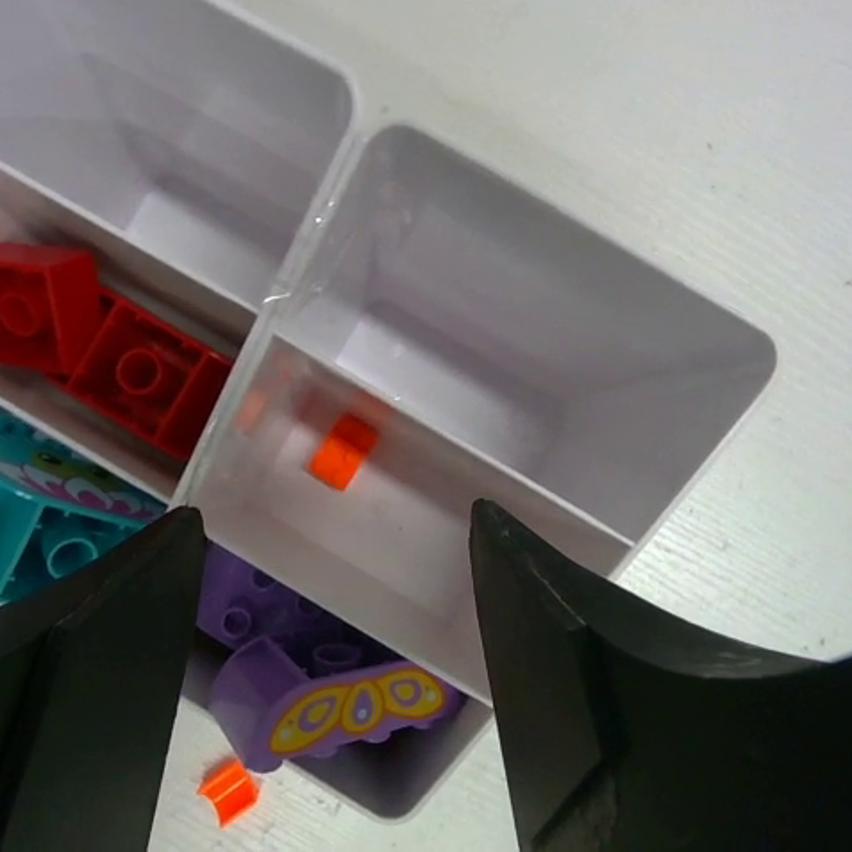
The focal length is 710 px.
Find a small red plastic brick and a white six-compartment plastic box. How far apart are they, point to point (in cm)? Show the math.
Small red plastic brick: at (33, 293), depth ~ 19.4 cm
White six-compartment plastic box: at (386, 281), depth ~ 24.2 cm
Gap across the image ~ 10.0 cm
Depth gap = 24.2 - 19.4 = 4.8 cm
Straight-line distance = sqrt(gap across the image**2 + depth gap**2) = sqrt(10.0**2 + 4.8**2) = 11.1 cm
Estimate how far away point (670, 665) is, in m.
0.065
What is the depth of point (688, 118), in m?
0.274
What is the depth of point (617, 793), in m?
0.066
